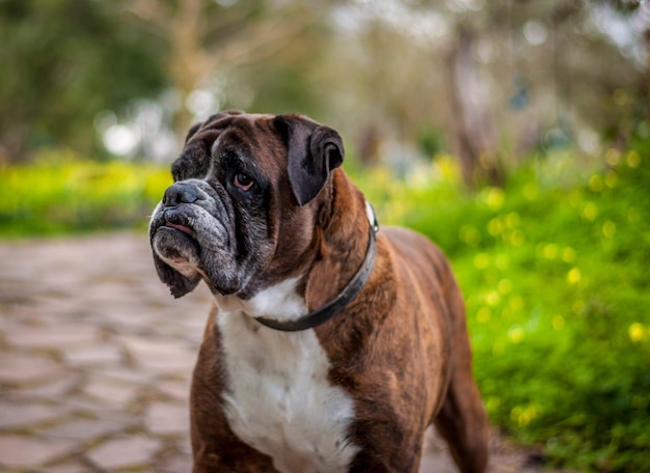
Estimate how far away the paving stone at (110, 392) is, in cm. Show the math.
Opposite edges: (84, 386), (134, 396)
Real span ≈ 27.8 cm
Span in pixels = √((134 − 84)² + (396 − 386)²) = 51 px
Focal length ≈ 780 px
Distance from the camera = focal length × real span / span in pixels = 780 × 27.8 / 51 = 425.2 cm
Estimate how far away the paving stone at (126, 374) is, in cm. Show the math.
Opposite edges: (93, 370), (152, 378)
Real span ≈ 34.8 cm
Span in pixels = √((152 − 93)² + (378 − 370)²) = 60 px
Distance from the camera = focal length × real span / span in pixels = 780 × 34.8 / 60 = 452.4 cm
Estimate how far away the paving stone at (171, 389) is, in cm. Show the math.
Opposite edges: (157, 388), (189, 388)
Real span ≈ 18.2 cm
Span in pixels = 189 − 157 = 32 px
Distance from the camera = focal length × real span / span in pixels = 780 × 18.2 / 32 = 443.6 cm
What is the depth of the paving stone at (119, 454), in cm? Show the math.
Opposite edges: (87, 456), (160, 443)
Real span ≈ 33.4 cm
Span in pixels = √((160 − 87)² + (456 − 443)²) = 74 px
Distance from the camera = focal length × real span / span in pixels = 780 × 33.4 / 74 = 352.1 cm
